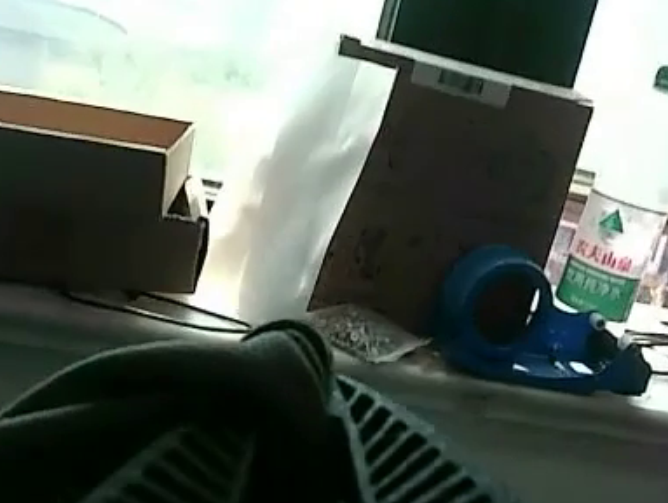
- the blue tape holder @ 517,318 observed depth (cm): 63.5
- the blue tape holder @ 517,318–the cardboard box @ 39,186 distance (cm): 37.5
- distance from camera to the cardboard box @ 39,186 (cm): 55.5
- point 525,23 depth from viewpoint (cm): 75.7
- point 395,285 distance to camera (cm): 61.3
